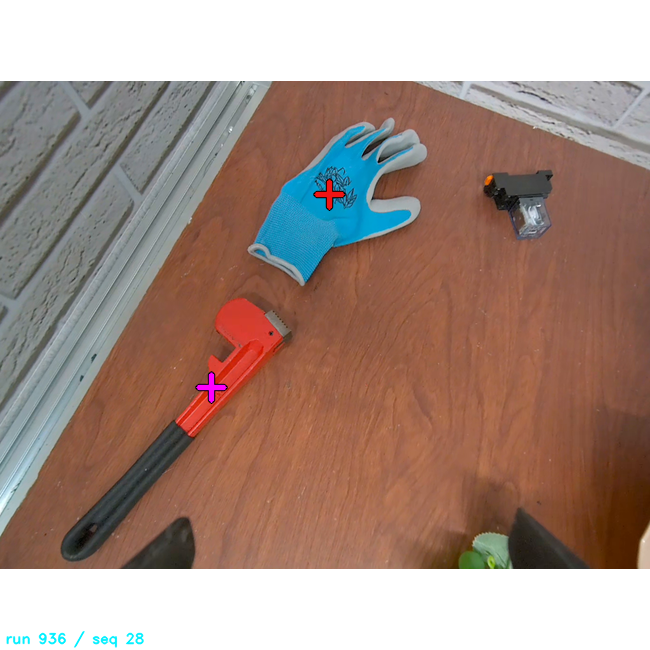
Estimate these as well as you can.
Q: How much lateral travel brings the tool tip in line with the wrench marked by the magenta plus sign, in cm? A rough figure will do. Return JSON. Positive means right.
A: {"right_cm": -12}
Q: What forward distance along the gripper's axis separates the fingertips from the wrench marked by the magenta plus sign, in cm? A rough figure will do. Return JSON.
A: {"estimate_cm": 16}
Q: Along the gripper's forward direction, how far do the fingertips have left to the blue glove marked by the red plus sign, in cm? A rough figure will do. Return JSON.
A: {"estimate_cm": 30}
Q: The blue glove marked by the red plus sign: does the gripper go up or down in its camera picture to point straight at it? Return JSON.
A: {"estimate": "up"}
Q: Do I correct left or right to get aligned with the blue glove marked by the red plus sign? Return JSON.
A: {"estimate": "left"}
